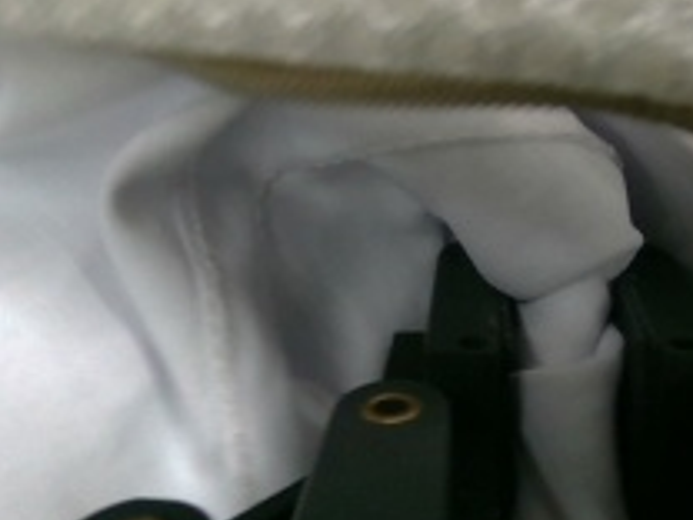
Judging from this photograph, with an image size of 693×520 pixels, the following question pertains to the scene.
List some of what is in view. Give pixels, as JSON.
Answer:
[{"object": "white garment", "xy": [31, 421]}]

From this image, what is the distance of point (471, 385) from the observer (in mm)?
77

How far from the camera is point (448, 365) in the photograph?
0.252ft

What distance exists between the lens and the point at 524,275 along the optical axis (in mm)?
90

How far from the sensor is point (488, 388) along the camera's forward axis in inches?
3.00
